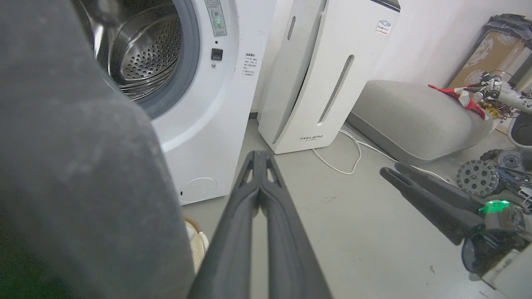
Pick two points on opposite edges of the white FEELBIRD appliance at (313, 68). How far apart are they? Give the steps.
Physical size: about 39.9 cm
Endpoints: (276, 56), (364, 86)
Apparent size = sqrt((364 - 276)^2 + (86 - 56)^2) = 93 px
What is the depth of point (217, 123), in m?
0.482
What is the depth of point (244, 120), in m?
0.513
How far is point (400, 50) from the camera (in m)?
1.240
